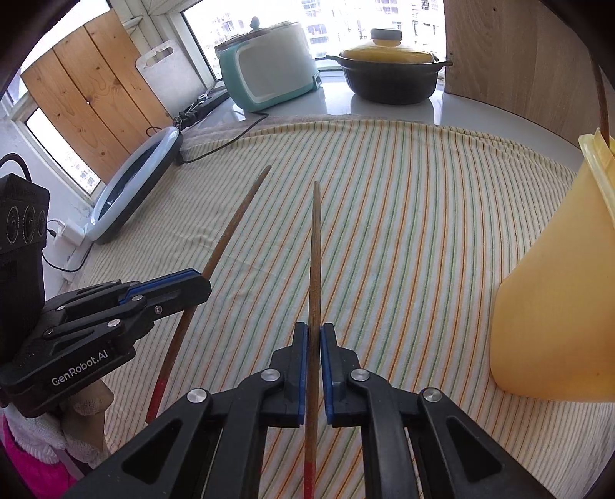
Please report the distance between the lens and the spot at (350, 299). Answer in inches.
Roughly 6.5 in.
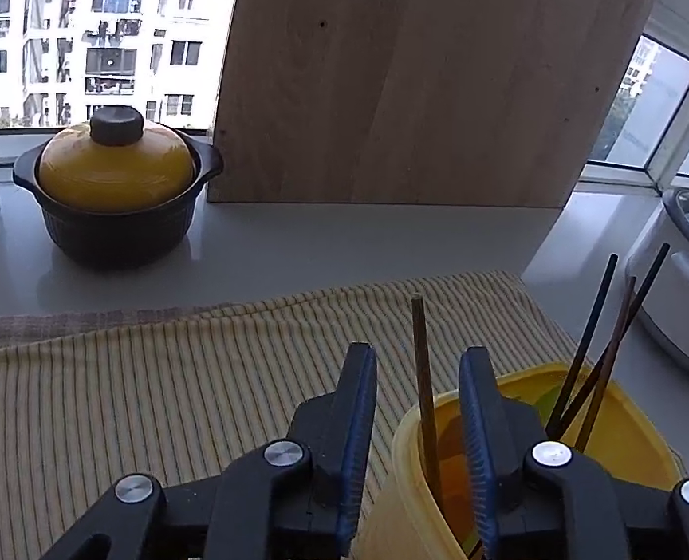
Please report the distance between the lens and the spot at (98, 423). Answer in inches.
Roughly 11.8 in.
